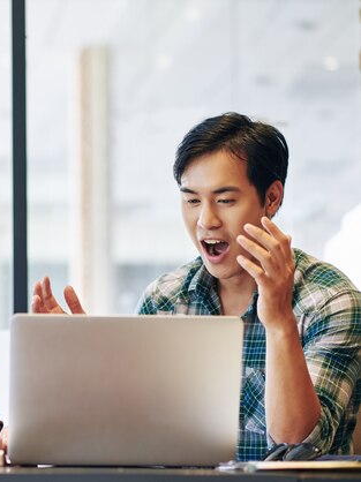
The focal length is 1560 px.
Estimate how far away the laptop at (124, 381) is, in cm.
233.2
